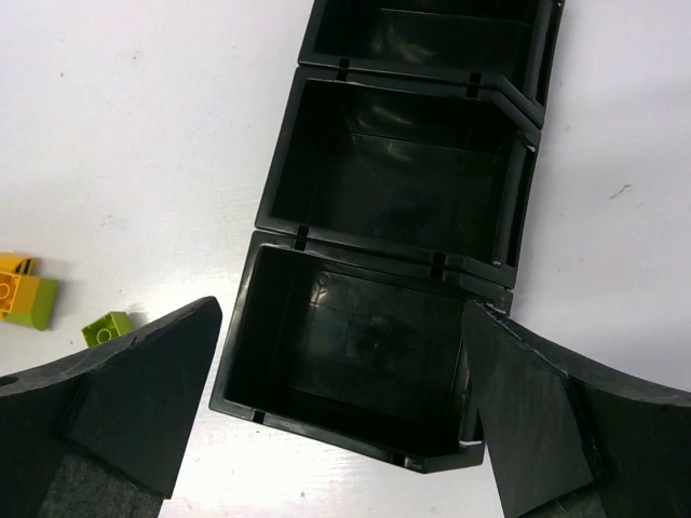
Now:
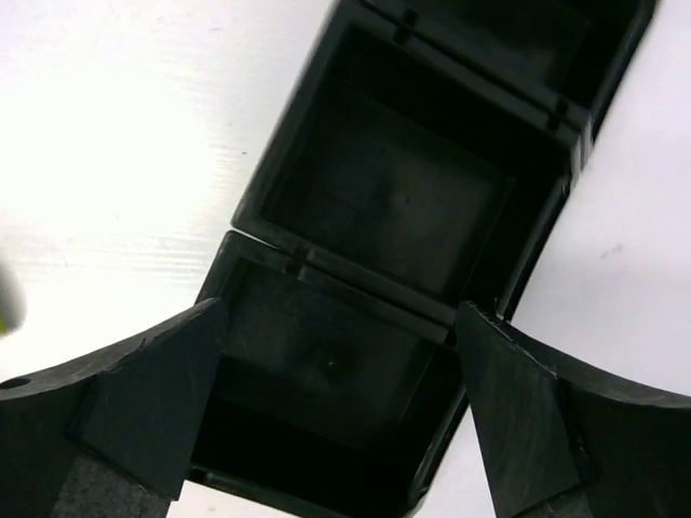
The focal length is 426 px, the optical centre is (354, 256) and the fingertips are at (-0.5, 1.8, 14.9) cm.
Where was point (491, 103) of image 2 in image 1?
[421, 94]
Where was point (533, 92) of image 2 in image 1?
[449, 76]
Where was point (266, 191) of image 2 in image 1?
[271, 202]
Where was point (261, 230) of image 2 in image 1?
[274, 225]
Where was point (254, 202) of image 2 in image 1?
[265, 209]
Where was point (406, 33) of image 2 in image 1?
[345, 73]
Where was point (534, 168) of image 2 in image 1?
[494, 136]
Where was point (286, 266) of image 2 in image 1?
[294, 244]
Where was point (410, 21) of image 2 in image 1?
[345, 64]
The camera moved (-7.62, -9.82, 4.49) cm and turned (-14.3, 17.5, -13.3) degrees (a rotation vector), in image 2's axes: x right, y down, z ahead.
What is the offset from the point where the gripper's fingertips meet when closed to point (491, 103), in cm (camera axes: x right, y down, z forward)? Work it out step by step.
In image 1: (421, 94)
Lens distortion: small
With the camera's turn undone = (421, 94) rotated by (14.3, -17.5, 13.3) degrees = (344, -32)
Disparity in x = 344 - 491 = -147 px
Pixels from centre = 344 - 354 = -10 px
Depth = (focal length · move right - pixels from centre · move ahead) / disparity = (426 · (-7.62) - (-10) · 4.49) / (-147) = (-3246.12 - (-44.9)) / (-147) = -3201.22 / (-147) = 21.8 cm
Right of the camera = (x - centre x) · depth / focal length = (491 - 354) · 21.8 / 426 = 7.0 cm
Down from the camera = (y - centre y) · depth / focal length = (103 - 256) · 21.8 / 426 = -7.8 cm
Offset = (right, down, depth) - fingertips = (7.0, -7.8, 21.8) - (-0.5, 1.8, 14.9) = (7.5, -9.6, 6.9) cm
Between the fingers? no
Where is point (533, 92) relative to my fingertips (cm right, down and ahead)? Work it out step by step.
In image 1: (449, 76)
Lens distortion: small
With the camera's turn undone = (449, 76) rotated by (14.3, -17.5, 13.3) degrees = (378, -41)
Disparity in x = 378 - 533 = -155 px
Pixels from centre = 378 - 354 = 24 px
Depth = (focal length · move right - pixels from centre · move ahead) / disparity = (426 · (-7.62) - 24 · 4.49) / (-155) = (-3246.12 - 107.76) / (-155) = -3353.88 / (-155) = 21.6 cm
Right of the camera ≈ 9.3 cm
Down from the camera ≈ -8.5 cm
Offset = (right, down, depth) - fingertips = (9.3, -8.5, 21.6) - (-0.5, 1.8, 14.9) = (9.8, -10.3, 6.7) cm
Between the fingers? no
